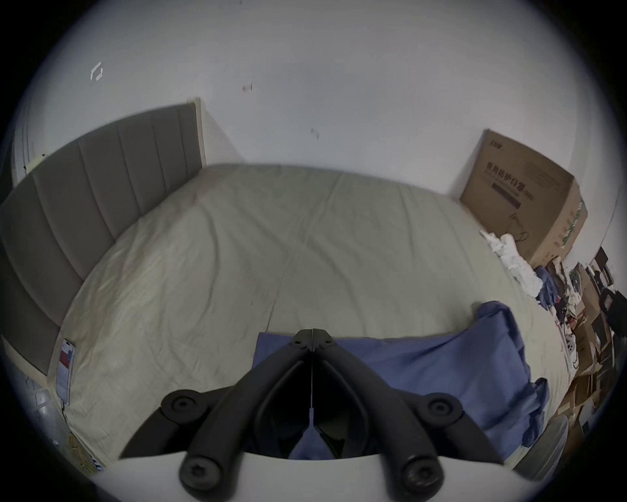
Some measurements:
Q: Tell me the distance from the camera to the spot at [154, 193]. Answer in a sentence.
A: The camera sees the spot at [154, 193] at a depth of 0.504 meters.
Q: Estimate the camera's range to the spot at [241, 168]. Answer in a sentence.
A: The depth at the spot at [241, 168] is 0.771 meters.
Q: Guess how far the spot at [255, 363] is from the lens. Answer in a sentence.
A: The distance from the camera to the spot at [255, 363] comes out to 0.220 meters.
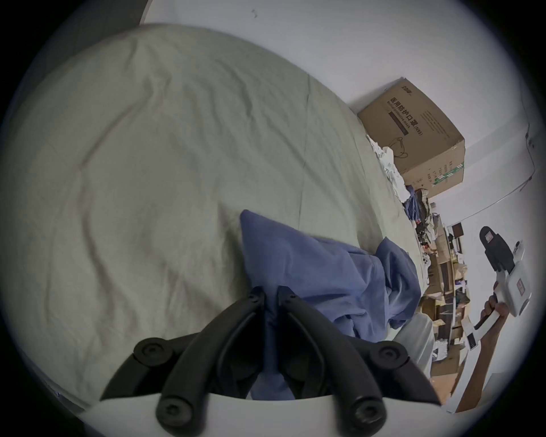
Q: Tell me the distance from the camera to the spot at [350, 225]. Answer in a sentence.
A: The camera sees the spot at [350, 225] at a depth of 0.255 meters.
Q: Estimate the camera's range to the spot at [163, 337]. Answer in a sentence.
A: The depth at the spot at [163, 337] is 0.081 meters.
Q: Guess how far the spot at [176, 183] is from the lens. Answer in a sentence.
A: The distance from the camera to the spot at [176, 183] comes out to 0.127 meters.
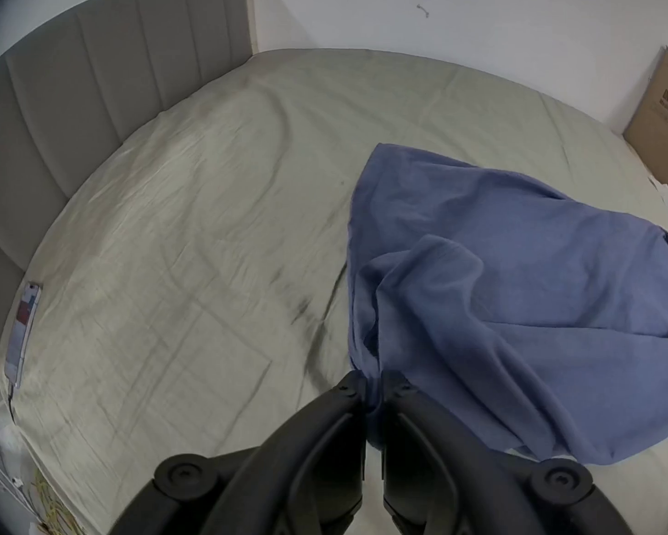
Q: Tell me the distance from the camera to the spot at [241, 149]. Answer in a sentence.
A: The camera sees the spot at [241, 149] at a depth of 0.315 meters.
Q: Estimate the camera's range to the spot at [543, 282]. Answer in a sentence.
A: The depth at the spot at [543, 282] is 0.177 meters.
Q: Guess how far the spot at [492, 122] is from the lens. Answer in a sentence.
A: The distance from the camera to the spot at [492, 122] comes out to 0.357 meters.
